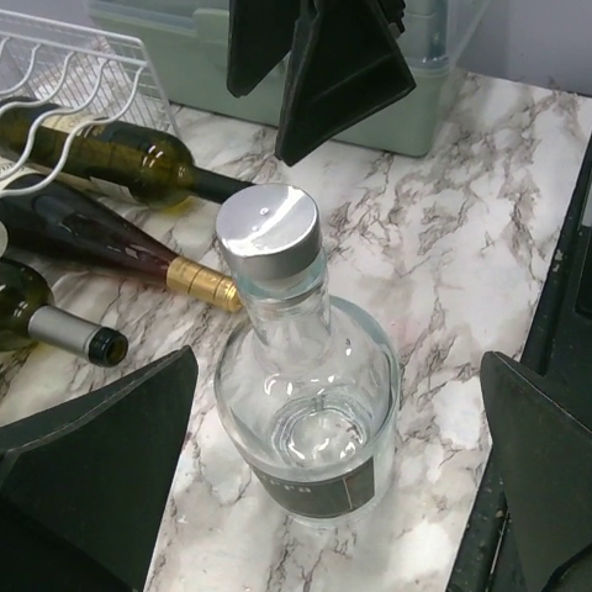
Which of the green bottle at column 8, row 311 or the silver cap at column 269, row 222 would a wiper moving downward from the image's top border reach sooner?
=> the silver cap
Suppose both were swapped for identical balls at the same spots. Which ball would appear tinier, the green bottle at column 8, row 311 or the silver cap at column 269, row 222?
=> the green bottle
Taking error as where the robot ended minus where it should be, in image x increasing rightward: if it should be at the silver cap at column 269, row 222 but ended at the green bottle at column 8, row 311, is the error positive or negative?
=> negative
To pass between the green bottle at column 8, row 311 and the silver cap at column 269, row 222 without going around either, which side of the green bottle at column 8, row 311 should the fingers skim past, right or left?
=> right
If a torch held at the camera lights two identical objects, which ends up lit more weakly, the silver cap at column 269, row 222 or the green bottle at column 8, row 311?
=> the green bottle
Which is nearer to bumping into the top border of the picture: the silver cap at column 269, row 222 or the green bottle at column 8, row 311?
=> the silver cap
